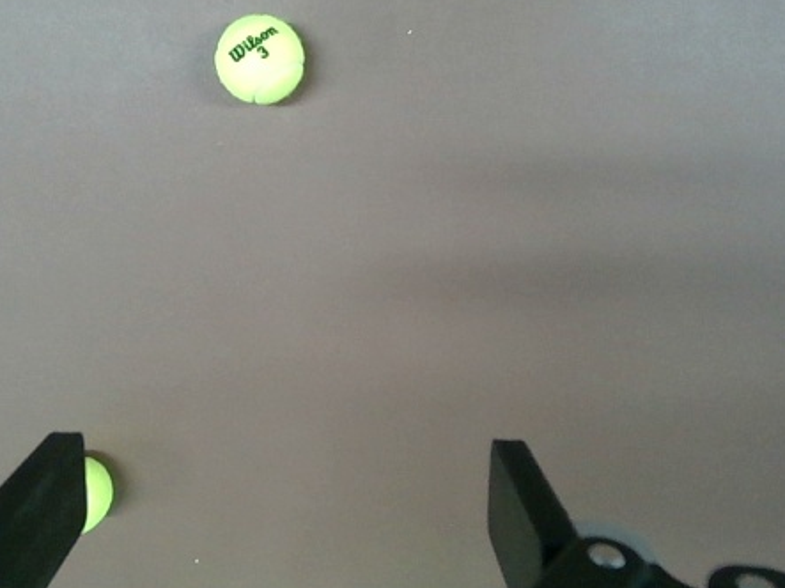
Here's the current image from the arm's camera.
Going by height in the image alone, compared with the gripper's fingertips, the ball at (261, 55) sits higher.
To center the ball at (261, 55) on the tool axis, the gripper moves 4 centimeters to the left and 15 centimeters up.
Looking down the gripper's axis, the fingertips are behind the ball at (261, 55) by 36 centimeters.
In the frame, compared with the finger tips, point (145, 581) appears lower.
